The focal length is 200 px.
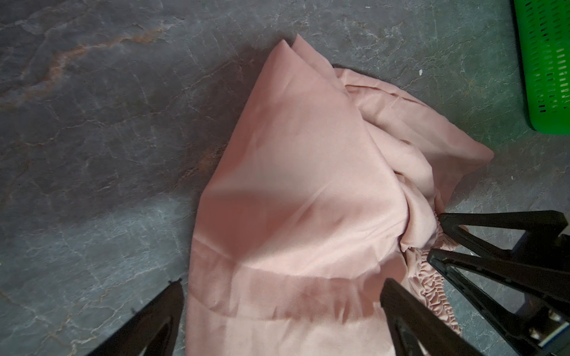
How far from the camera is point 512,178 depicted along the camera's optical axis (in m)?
0.31

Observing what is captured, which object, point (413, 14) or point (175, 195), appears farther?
point (413, 14)

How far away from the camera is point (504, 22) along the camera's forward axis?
30.3 cm

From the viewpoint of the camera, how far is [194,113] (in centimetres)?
16.9

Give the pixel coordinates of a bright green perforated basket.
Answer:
(545,61)

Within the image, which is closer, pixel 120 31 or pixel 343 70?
pixel 120 31

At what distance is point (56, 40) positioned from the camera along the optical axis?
0.14 meters

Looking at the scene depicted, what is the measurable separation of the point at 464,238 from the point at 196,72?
0.955 feet

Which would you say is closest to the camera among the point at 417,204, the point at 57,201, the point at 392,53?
the point at 57,201

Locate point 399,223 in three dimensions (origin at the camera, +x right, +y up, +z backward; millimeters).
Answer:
(109, -41, -187)

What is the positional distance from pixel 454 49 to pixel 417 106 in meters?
0.14

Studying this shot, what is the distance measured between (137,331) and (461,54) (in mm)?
415

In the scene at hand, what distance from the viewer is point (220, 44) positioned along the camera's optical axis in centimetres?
17.5

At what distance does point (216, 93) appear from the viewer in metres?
0.17

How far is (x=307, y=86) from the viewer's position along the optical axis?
0.549 ft

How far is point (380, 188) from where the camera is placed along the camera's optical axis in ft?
0.56

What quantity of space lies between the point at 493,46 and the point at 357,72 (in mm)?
254

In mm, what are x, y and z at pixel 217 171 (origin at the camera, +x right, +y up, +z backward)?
(-54, 4, -166)
